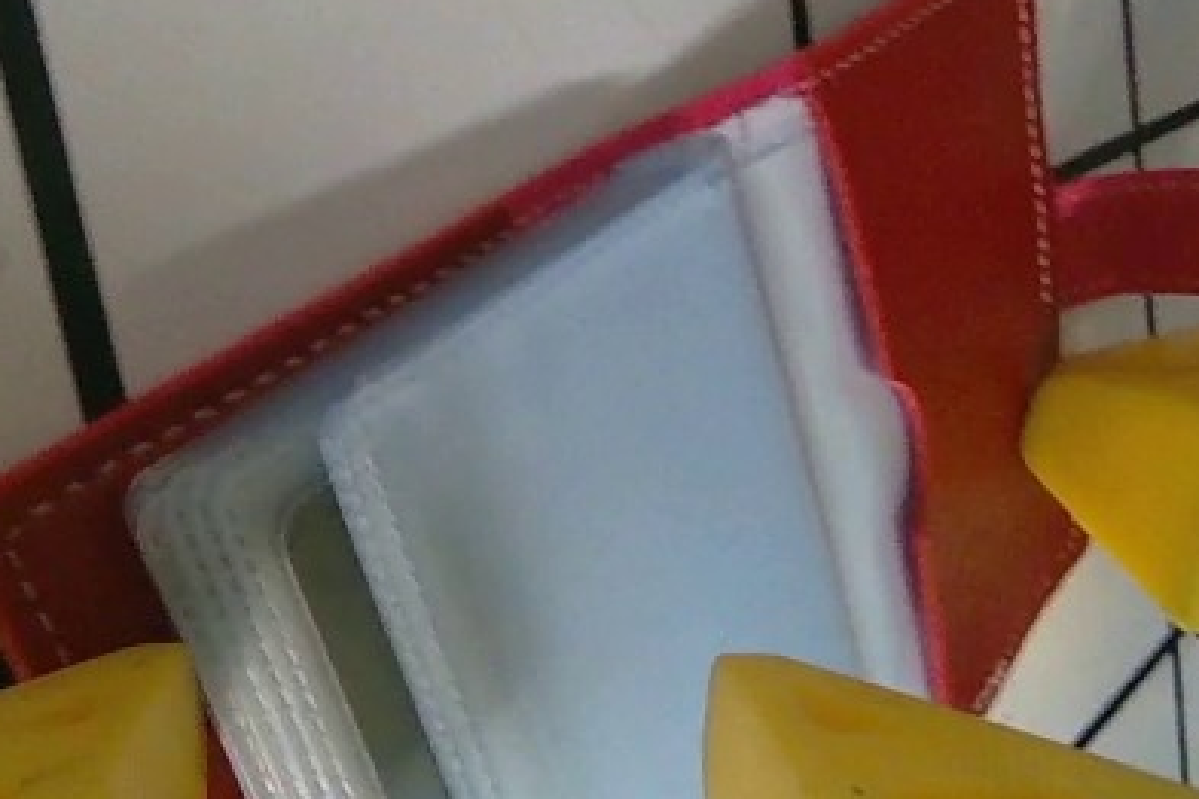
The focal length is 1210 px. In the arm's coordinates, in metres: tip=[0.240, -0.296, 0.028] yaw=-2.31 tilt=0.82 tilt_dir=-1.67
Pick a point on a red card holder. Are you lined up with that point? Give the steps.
Red card holder: pixel (971, 248)
Where the gripper would land if lowered straight down: (382, 681)
Gap right in the image ≈ 0.103 m
Gap up in the image ≈ 0.037 m
Image right, in the arm's axes = (cos(yaw), sin(yaw)) = (cos(-2.31), sin(-2.31)) = (-0.674, -0.739)
Image up, in the arm's axes = (-sin(yaw), cos(yaw)) = (0.739, -0.674)
Move = gap right · image right + gap up · image up = 0.103 · (-0.674, -0.739) + 0.037 · (0.739, -0.674) = (-0.042, -0.101) m
Goal = tip + move = (0.240, -0.296) + (-0.042, -0.101) = (0.198, -0.397) m
Length of the move = √((-0.042)² + (-0.101)²) = 0.109 m
Lined up (within 0.02 m)? 0.109 ≥ 0.02, so no
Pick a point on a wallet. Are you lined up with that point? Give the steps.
Wallet: pixel (678, 410)
Where the gripper would land if lowered straight down: (382, 681)
Gap right in the image ≈ 0.039 m
Gap up in the image ≈ 0.019 m
Image right, in the arm's axes = (cos(yaw), sin(yaw)) = (cos(-2.31), sin(-2.31)) = (-0.674, -0.739)
Image up, in the arm's axes = (-sin(yaw), cos(yaw)) = (0.739, -0.674)
Move = gap right · image right + gap up · image up = 0.039 · (-0.674, -0.739) + 0.019 · (0.739, -0.674) = (-0.012, -0.042) m
Goal = tip + move = (0.240, -0.296) + (-0.012, -0.042) = (0.228, -0.338) m
Length of the move = √((-0.012)² + (-0.042)²) = 0.044 m
Lined up (within 0.02 m)? 0.044 ≥ 0.02, so no
